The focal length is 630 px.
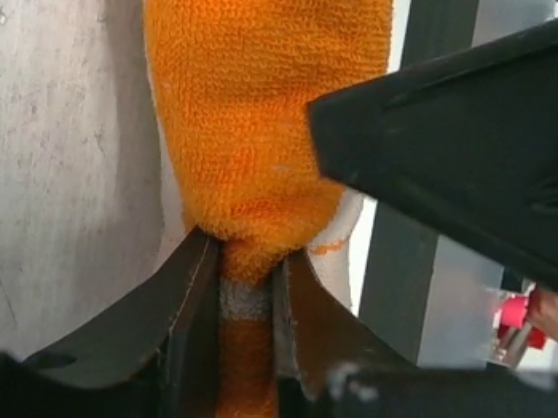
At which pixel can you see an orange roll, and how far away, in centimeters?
(270, 53), 11.6 centimeters

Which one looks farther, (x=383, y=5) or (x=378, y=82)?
(x=383, y=5)

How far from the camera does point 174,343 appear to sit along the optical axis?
8.3 cm

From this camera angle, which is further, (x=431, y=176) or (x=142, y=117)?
(x=142, y=117)

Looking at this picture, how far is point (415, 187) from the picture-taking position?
0.097m

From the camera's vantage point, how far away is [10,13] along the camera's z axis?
0.352ft

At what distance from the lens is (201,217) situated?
12.6 centimetres

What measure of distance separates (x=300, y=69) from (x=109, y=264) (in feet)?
0.208

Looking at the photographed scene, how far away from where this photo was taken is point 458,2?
36.6 centimetres

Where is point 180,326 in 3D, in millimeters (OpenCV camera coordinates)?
(-14, 16, 89)

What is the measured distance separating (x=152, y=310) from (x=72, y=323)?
5.1cm

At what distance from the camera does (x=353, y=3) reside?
0.117 metres

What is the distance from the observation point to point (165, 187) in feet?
0.487

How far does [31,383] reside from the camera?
40mm

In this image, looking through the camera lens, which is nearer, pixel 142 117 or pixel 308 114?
pixel 308 114

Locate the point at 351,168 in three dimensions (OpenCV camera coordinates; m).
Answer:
(0.011, -0.007, 0.099)

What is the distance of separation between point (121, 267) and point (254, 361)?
0.041m
